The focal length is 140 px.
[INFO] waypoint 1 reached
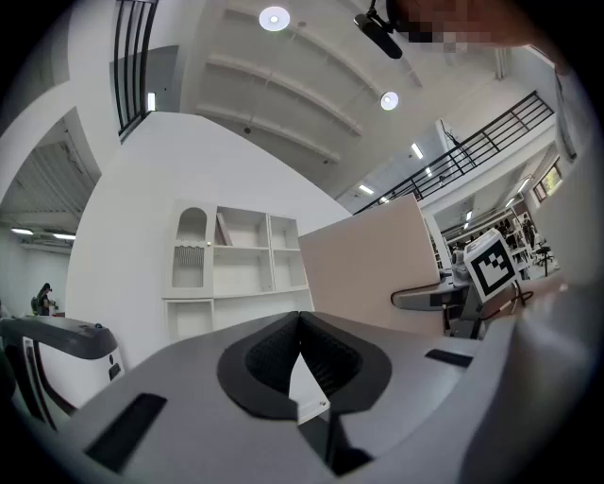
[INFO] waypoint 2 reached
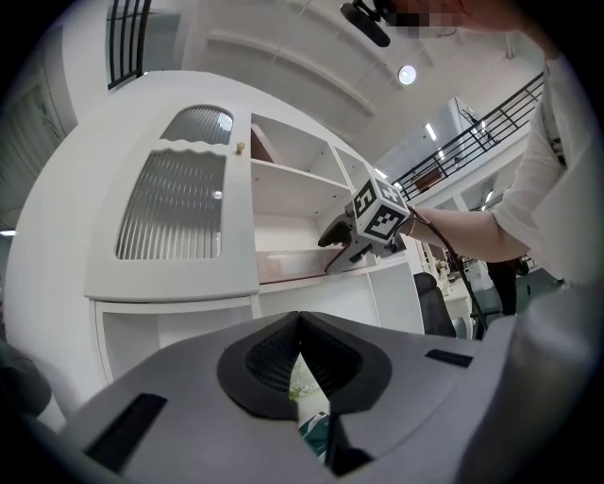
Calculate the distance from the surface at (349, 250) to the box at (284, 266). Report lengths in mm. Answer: My estimate is 123 millimeters.
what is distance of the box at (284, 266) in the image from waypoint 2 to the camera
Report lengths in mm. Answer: 257 millimeters.
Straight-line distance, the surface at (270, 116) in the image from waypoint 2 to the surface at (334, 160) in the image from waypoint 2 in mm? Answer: Somewhere around 320 millimeters.
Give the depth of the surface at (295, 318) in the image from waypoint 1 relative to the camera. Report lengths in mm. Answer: That's 98 millimeters.
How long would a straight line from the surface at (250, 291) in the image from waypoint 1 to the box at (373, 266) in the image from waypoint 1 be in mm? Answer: I'd say 991 millimeters.
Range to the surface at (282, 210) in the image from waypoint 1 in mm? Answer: Close to 1446 millimeters.
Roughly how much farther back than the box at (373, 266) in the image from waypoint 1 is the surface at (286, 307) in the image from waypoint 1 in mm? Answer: The surface at (286, 307) in the image from waypoint 1 sits 895 millimeters further back.
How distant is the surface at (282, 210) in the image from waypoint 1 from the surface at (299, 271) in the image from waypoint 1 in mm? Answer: It's about 659 millimeters.
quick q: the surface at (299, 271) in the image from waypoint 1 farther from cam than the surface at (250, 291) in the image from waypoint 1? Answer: yep
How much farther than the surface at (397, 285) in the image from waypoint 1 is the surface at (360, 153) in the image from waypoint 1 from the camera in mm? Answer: It's 3874 millimeters deeper.
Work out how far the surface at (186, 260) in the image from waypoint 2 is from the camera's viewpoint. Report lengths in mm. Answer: Depth: 169 millimeters.
